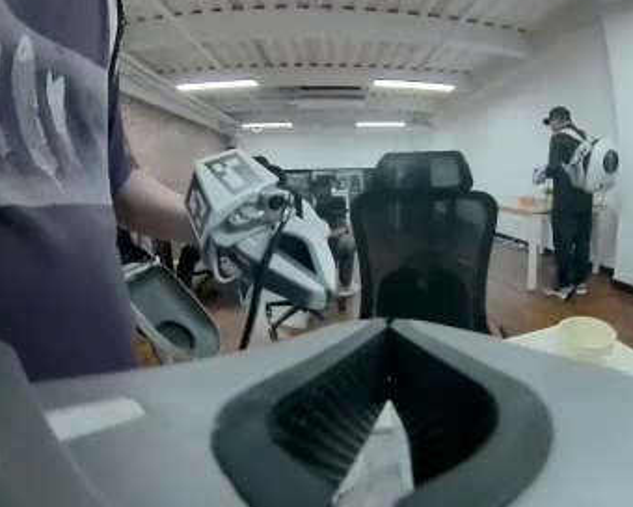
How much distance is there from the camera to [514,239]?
11.090 feet

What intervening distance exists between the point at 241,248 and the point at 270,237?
0.101 ft

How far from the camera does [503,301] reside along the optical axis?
6.859ft

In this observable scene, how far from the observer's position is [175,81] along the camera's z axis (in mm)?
4069

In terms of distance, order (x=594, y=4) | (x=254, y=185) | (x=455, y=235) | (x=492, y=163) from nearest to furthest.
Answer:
(x=254, y=185), (x=455, y=235), (x=594, y=4), (x=492, y=163)

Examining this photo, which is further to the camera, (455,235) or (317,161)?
(317,161)

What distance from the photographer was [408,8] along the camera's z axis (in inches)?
87.27

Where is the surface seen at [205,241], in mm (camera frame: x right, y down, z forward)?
(-111, -9, 288)

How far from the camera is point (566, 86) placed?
6.018 ft

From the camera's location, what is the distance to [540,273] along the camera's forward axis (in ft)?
7.76

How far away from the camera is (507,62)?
105.43 inches

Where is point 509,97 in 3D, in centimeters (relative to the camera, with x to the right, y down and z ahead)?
(261.0, -209.6, 283.2)

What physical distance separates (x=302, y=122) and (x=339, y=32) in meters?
2.41

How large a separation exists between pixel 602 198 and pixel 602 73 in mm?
1269

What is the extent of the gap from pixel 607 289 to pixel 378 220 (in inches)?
96.83

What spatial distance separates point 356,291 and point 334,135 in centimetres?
334.6

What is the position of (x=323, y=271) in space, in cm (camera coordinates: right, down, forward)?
(0.6, 1.7, 27.2)

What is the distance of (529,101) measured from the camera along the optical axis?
2.46m

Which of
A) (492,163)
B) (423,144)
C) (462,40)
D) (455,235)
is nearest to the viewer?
(455,235)

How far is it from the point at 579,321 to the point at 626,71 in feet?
8.76

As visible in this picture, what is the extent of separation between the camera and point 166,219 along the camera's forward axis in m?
0.40

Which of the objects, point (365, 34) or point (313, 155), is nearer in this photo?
point (365, 34)
